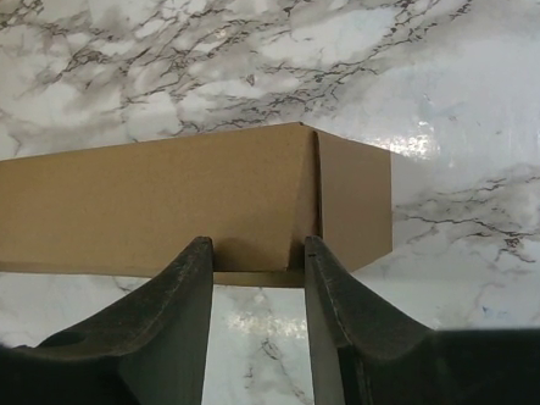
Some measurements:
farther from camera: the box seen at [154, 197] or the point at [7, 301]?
The point at [7, 301].
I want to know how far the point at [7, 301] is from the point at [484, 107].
Roughly 14.4 inches.
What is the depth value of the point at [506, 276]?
Roughly 8.3 inches.
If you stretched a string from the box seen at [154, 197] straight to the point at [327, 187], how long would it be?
Roughly 2.4 inches.
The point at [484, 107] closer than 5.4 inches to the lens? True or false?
False.
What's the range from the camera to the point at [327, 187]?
Roughly 6.3 inches.
